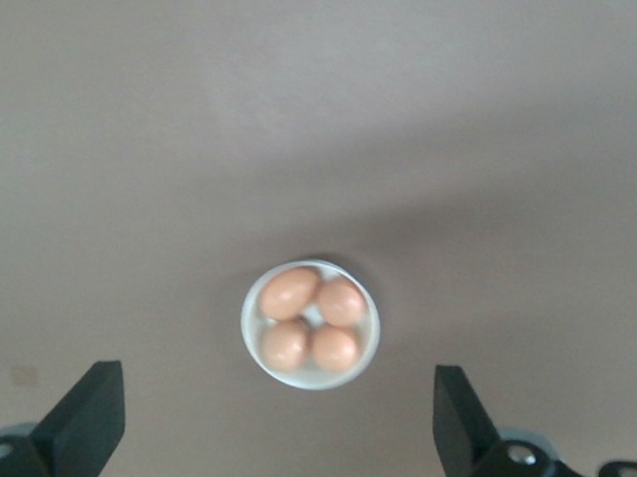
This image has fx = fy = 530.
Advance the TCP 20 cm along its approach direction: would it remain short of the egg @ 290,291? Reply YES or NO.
YES
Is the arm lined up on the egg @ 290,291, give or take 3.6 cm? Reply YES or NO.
NO
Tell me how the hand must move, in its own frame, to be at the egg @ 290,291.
1.2 cm left, 6.9 cm down and 29.9 cm forward
